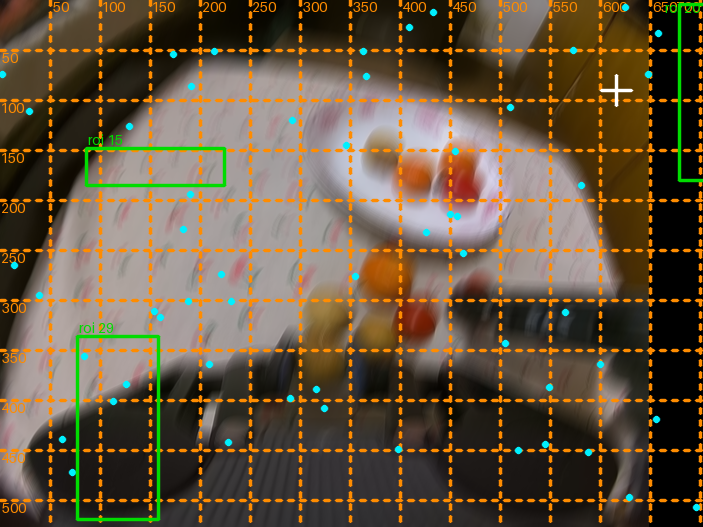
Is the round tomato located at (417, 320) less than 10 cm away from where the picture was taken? No.
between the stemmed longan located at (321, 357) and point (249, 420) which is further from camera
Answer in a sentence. Of the stemmed longan located at (321, 357) and point (249, 420), the one sitting further away is the stemmed longan located at (321, 357).
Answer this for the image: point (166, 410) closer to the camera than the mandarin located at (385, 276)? Yes.
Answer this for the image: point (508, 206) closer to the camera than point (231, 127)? Yes.
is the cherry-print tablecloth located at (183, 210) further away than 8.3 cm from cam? Yes.
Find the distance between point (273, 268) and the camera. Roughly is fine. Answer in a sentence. Seen from the camera, point (273, 268) lies at a depth of 19 cm.
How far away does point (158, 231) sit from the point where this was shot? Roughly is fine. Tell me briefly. The range from the camera to point (158, 231) is 19 cm.
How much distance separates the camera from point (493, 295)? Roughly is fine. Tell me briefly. Point (493, 295) appears at a camera distance of 15 cm.
